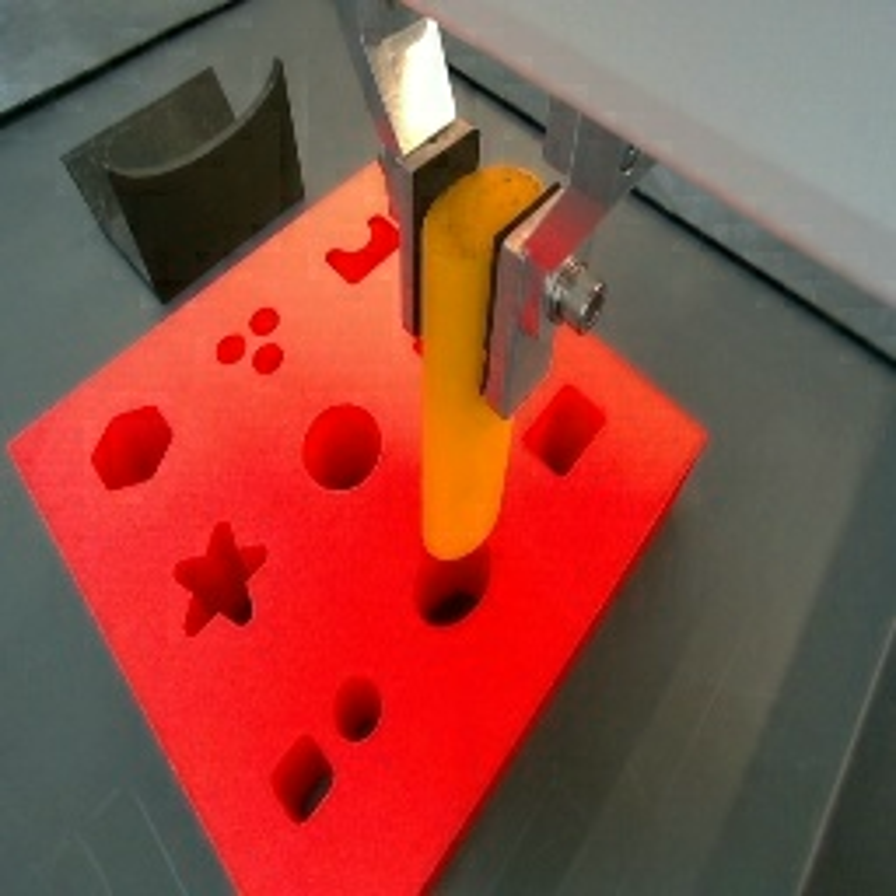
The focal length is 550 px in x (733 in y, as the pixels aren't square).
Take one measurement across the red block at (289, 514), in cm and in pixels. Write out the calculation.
Actual size ≈ 23.1 cm
Edge pixels: (105, 371), (539, 708)
Size in pixels = √((539 − 105)² + (708 − 371)²) = 549 px
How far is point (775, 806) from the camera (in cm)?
22.7
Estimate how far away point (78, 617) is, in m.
0.264
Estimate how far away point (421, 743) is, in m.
0.192
